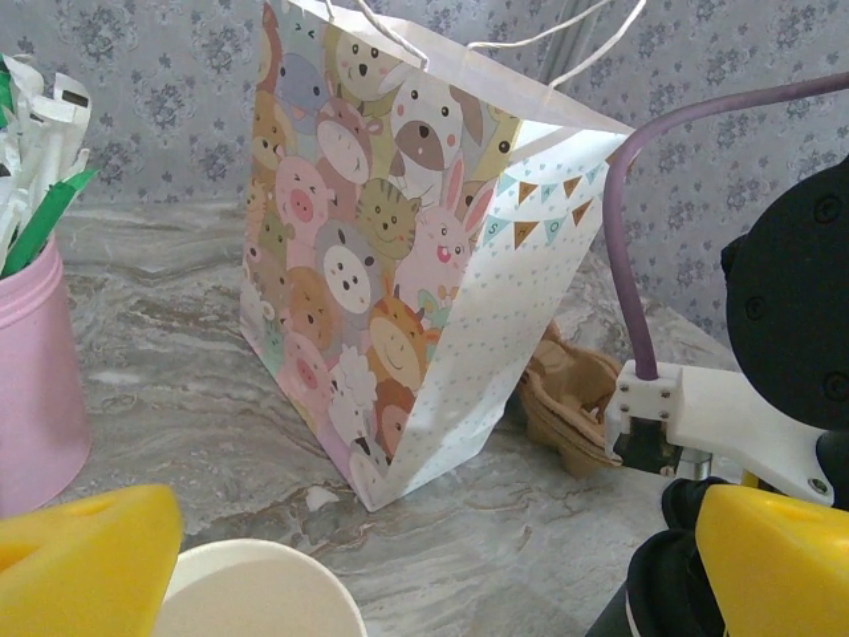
Calculate the end-effector-frame translation, excluding approach, that aligns the gripper with the cartoon-printed paper bag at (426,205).
Answer: left 0.2 in; up 0.5 in
How far does the TCP still need to travel forward to reach the level of the pink cup at (45,437)?
Answer: about 6.0 in
Do you know how far the fingertips are from the paper cup at (234,587)?
Answer: about 5.7 in
Find the depth of the cartoon-printed paper bag.
Answer: about 10.1 in
Estimate the left/right move needed to align the gripper with the pink cup at (45,437).
Answer: left 8.4 in
How far ahead along the tool axis is the brown cup carrier from the TCP?
Answer: about 13.1 in
left or right of the gripper, the brown cup carrier?
Answer: right
